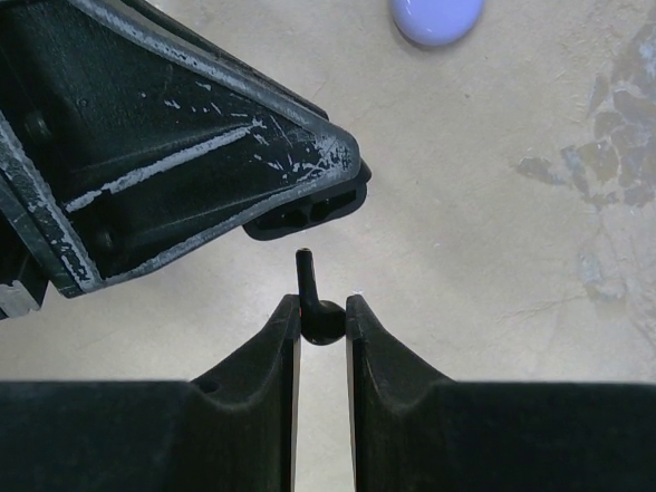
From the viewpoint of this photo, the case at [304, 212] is 16.1 centimetres away.
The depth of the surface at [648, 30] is 25.3 centimetres.
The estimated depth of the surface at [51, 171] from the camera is 9.3 centimetres.
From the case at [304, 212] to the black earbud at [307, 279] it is 2.6 centimetres.
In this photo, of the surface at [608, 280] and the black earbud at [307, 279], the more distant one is the surface at [608, 280].
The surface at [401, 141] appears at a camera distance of 26.3 centimetres.
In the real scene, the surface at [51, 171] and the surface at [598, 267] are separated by 30.9 centimetres, point to point.
